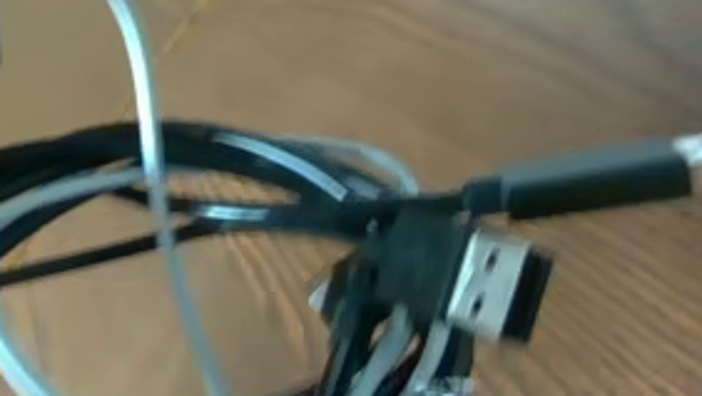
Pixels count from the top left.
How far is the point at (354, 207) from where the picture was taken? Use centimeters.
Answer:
About 14.4 centimeters.
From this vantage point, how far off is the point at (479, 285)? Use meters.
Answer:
The depth is 0.128 meters.
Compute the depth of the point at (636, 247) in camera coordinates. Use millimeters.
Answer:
Somewhere near 346 millimeters.
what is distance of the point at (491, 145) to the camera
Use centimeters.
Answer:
Roughly 43.4 centimeters.
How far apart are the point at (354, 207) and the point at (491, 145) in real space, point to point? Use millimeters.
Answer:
The distance is about 299 millimeters.
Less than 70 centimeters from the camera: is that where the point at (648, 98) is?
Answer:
Yes.
